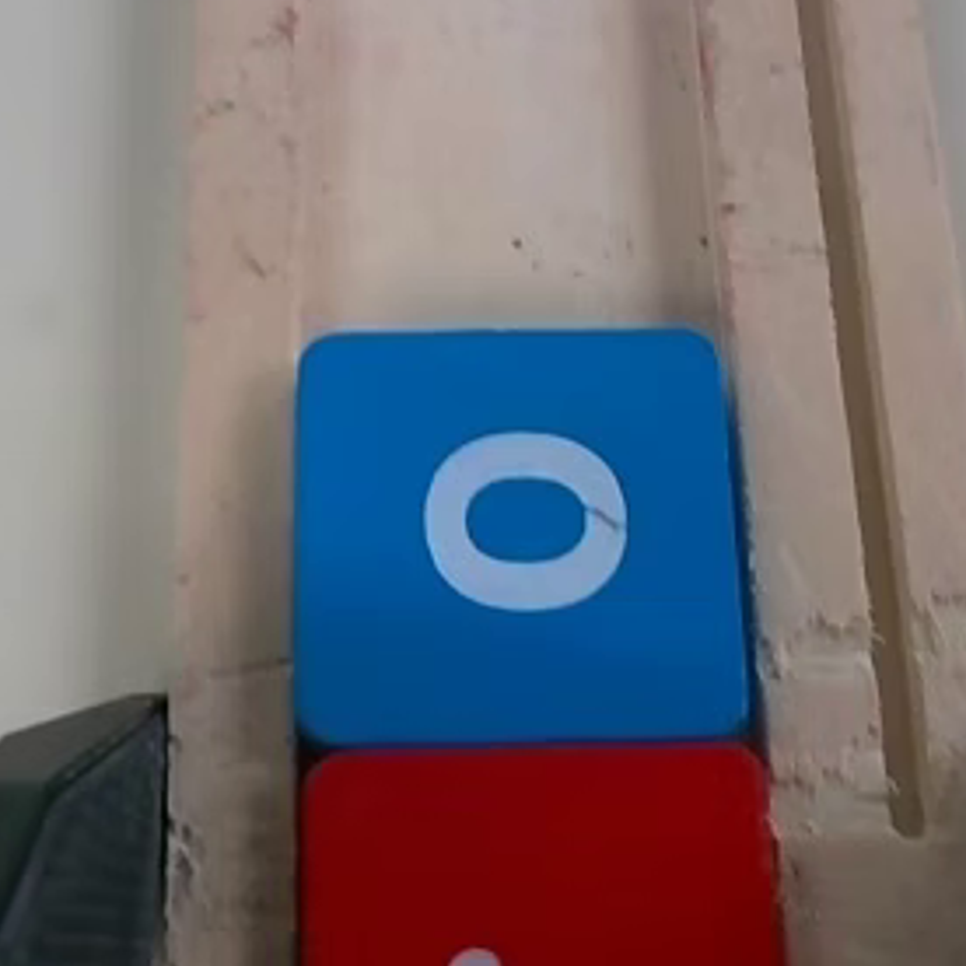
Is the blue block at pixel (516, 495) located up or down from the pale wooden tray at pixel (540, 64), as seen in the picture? down
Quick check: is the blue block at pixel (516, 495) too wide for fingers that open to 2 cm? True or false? true
